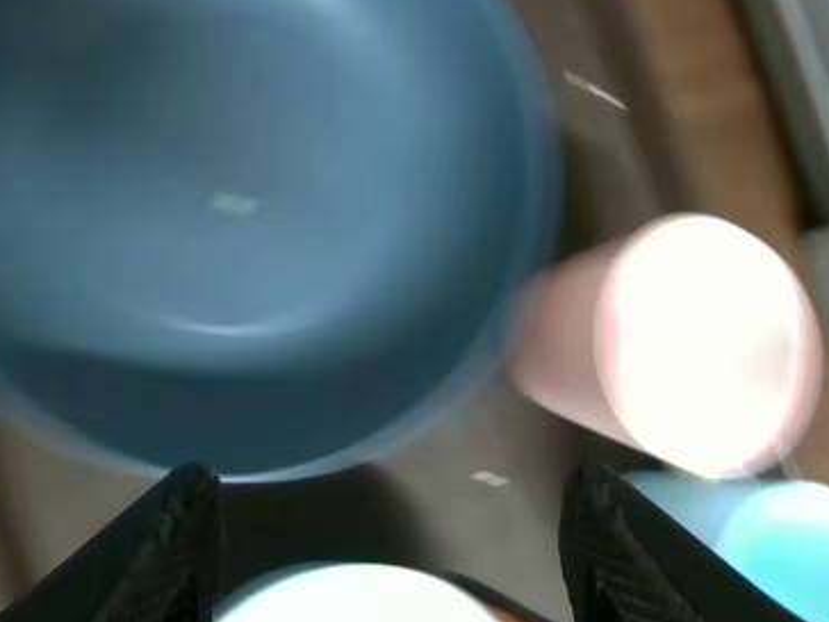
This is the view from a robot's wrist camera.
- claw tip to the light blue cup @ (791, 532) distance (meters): 0.218
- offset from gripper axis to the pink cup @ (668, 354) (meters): right: 0.088; down: 0.060
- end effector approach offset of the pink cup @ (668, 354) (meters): 0.118
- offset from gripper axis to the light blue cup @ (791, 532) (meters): right: 0.139; down: 0.127
